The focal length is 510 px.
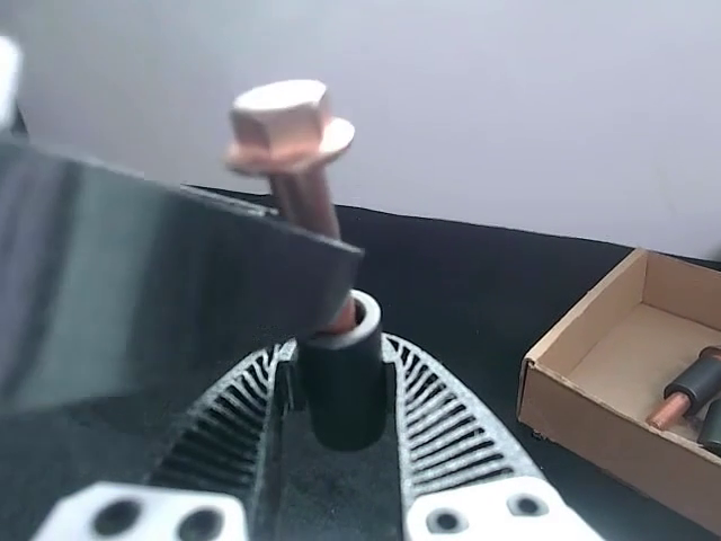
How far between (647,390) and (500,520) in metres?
0.240

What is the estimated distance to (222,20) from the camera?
46.1 cm

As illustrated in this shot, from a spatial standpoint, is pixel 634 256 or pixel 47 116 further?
pixel 47 116

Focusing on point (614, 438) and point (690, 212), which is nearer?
point (614, 438)

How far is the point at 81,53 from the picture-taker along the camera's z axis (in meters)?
0.538

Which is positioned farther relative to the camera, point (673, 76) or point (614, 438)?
point (673, 76)

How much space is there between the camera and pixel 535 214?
0.435 meters

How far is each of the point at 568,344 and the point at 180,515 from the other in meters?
0.244

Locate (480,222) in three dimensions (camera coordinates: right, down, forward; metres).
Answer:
(0.111, -0.036, 0.457)

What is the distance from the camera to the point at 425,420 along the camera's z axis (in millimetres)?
98

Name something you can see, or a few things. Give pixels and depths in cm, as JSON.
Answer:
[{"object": "bolt", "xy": [291, 148], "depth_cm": 7.6}, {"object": "black sleeve", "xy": [344, 378], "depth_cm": 11.2}]

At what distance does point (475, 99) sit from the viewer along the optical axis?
0.411 meters

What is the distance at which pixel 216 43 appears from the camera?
47.4 cm

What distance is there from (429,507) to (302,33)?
17.12 inches

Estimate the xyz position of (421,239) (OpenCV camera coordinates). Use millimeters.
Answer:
(59, -21, 458)

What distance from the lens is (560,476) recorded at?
0.234 metres

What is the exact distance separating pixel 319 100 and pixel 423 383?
62 millimetres

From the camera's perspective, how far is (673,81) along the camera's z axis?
0.355 meters
